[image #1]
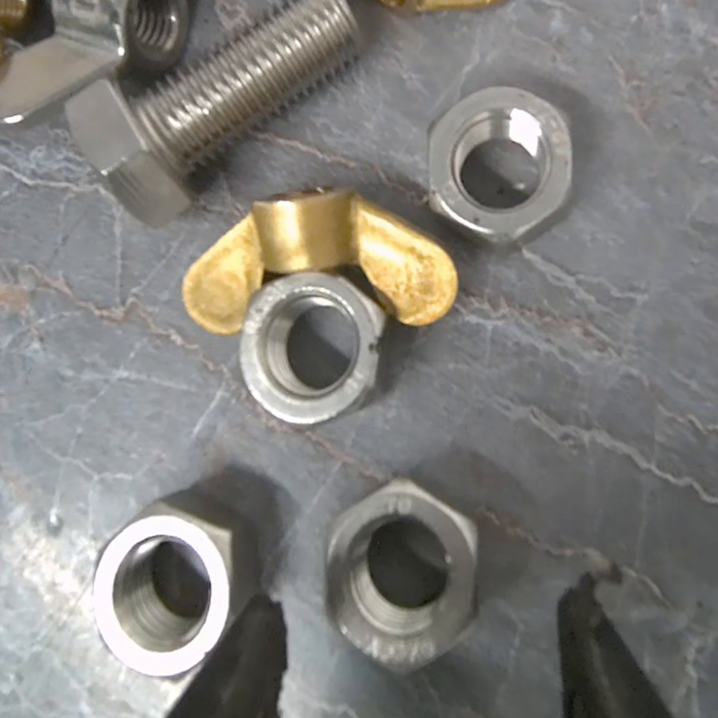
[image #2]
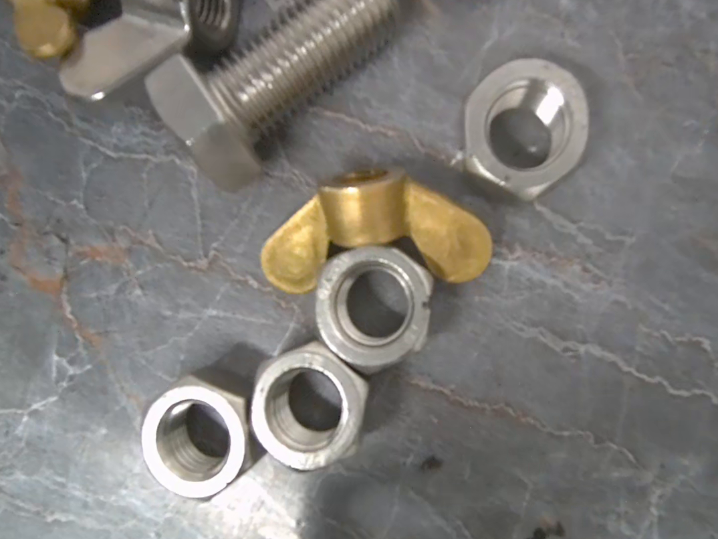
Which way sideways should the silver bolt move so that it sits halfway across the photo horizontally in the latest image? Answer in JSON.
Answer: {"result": "right"}
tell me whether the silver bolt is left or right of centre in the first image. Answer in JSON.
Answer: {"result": "left"}
